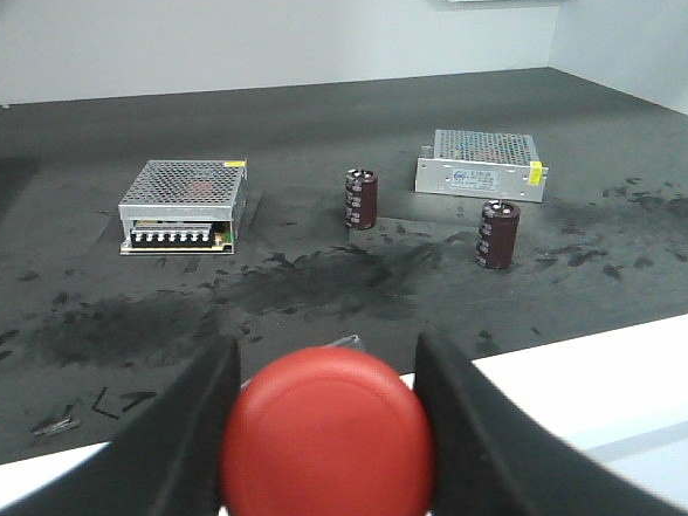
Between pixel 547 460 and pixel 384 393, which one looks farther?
pixel 384 393

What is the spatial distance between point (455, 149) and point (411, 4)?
0.490 m

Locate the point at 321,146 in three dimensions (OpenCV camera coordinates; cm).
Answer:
(-2.9, -14.3, 73.6)

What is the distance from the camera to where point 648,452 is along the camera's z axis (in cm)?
34.1

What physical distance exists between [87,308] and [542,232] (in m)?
0.400

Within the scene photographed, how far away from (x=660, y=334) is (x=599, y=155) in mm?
409

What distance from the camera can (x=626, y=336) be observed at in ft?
1.235

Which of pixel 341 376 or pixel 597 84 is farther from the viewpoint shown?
pixel 597 84

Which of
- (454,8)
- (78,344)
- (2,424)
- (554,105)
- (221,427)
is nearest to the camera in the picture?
(221,427)

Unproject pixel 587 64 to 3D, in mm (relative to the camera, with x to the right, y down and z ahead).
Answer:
(445, -353, 1057)

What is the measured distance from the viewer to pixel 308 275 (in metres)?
0.475

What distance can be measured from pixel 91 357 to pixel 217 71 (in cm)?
67.5

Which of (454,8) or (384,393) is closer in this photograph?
(384,393)

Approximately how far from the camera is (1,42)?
32.43 inches

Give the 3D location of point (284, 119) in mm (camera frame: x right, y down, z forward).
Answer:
(-86, -201, 830)

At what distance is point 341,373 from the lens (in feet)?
0.325

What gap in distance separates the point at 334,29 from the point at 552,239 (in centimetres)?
60.7

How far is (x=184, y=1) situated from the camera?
872 mm

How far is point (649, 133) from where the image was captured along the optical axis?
31.57 inches

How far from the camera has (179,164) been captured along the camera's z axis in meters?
0.573

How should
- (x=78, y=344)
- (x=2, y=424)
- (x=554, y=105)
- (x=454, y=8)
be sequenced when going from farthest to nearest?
(x=454, y=8)
(x=554, y=105)
(x=78, y=344)
(x=2, y=424)

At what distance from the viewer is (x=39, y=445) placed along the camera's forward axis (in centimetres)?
32.4

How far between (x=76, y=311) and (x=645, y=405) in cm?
37.7
